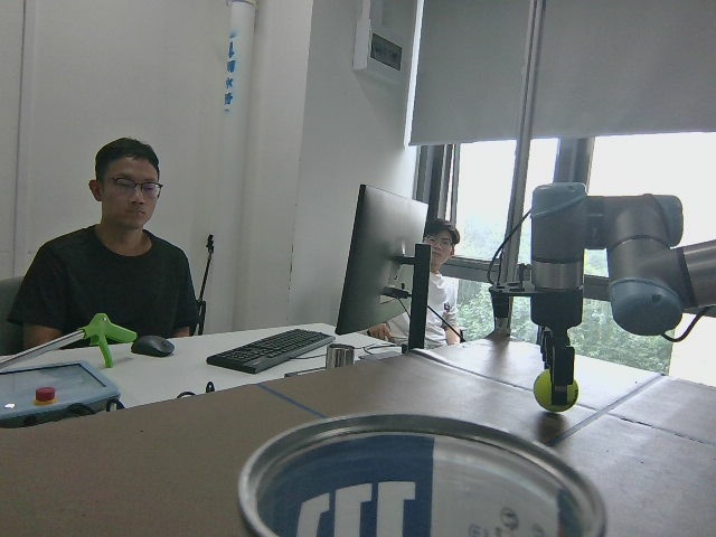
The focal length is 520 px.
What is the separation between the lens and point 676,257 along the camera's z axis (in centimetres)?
66.9

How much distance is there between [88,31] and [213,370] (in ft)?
6.55

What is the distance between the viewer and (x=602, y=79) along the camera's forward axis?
235.7cm

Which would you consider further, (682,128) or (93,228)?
(682,128)

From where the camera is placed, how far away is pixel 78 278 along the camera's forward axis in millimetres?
1515

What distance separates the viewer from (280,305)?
102.75 inches

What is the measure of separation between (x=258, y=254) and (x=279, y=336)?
1197 millimetres

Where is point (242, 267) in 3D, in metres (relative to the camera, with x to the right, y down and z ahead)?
(-0.622, -0.019, 2.783)

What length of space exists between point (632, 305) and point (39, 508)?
67.4 cm

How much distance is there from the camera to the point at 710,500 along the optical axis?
22.23 inches

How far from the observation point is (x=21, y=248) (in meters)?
2.33

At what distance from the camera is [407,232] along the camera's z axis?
1.38 metres

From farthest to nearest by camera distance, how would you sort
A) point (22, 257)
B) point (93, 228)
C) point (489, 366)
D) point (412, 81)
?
point (412, 81), point (22, 257), point (93, 228), point (489, 366)

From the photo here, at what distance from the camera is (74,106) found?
7.884 ft

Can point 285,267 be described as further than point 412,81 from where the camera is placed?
No

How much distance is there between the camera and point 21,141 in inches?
89.33

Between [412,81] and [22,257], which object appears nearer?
[22,257]

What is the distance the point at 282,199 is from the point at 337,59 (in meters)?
0.74

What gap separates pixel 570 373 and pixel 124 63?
2.56m

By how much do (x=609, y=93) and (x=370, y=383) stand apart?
2.07 meters

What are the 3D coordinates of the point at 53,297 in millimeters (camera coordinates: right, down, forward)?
(-866, 72, 1473)

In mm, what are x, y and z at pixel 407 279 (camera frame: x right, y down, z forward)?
(135, 21, 1431)

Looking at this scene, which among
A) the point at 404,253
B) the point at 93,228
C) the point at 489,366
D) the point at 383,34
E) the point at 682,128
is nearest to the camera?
the point at 489,366
